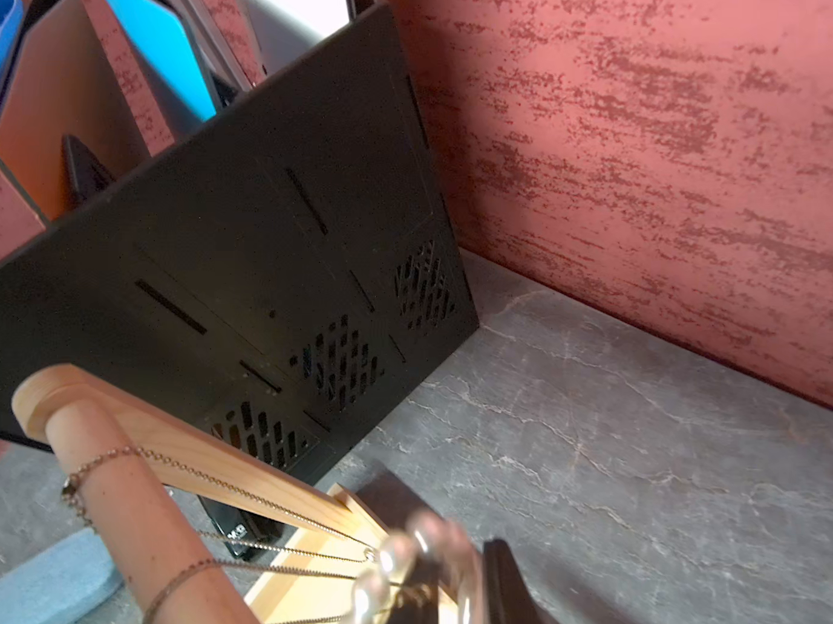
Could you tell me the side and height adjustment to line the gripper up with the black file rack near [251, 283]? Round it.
Left 0.11 m, up 0.01 m.
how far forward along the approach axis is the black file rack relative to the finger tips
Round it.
0.15 m.
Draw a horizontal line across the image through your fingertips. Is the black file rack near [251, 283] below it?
No.
